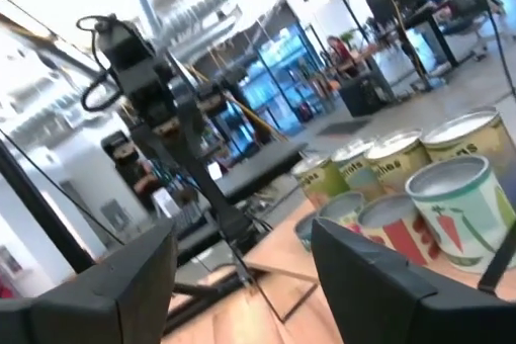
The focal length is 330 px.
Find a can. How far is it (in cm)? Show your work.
Position in the image: (423, 208)
Edge pixels: (438, 161), (494, 254)
Size in the image = sqrt((494 - 438)^2 + (254 - 161)^2) = 109 px
Physical size ≈ 9.0 cm
Depth = focal length * physical size / size in the image = 330 * 9.0 / 109 = 27.2 cm
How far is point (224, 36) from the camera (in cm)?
505.0
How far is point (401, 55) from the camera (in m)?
5.024
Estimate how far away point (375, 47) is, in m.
4.886
